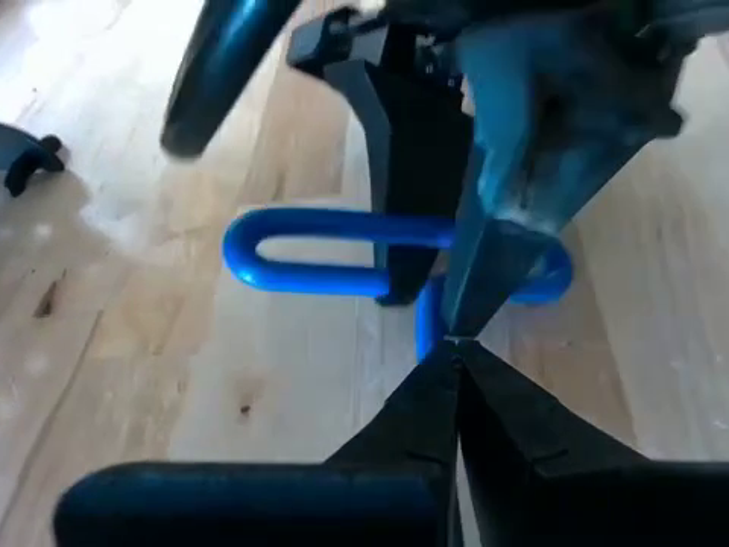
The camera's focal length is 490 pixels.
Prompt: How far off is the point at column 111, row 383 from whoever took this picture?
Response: 17.3 centimeters.

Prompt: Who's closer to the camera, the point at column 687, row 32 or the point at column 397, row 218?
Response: The point at column 687, row 32.

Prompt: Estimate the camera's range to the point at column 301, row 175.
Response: 21.6 centimeters.

